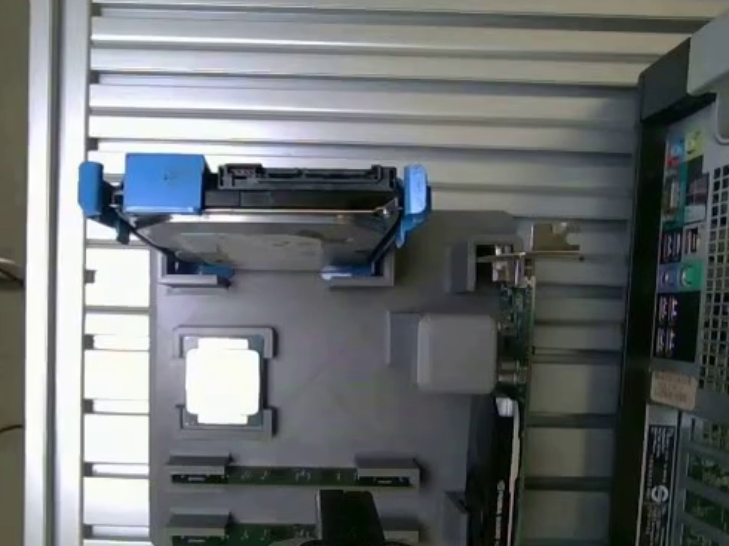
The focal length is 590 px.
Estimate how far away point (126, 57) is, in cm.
35.4
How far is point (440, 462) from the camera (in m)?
0.348
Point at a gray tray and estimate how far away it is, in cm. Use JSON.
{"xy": [316, 313], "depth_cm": 34.6}
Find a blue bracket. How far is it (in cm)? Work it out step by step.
Pixel: (162, 184)
Opposite edges: (122, 183), (205, 183)
Span in the image = 205 - 122 = 83 px
Real span ≈ 2.8 cm
Depth = focal length × real span / span in the image = 590 × 2.8 / 83 = 19.9 cm
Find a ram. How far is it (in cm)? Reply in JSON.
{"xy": [248, 536], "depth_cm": 35.0}
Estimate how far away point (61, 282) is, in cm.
36.1
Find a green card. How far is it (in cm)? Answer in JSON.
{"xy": [515, 325], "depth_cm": 27.8}
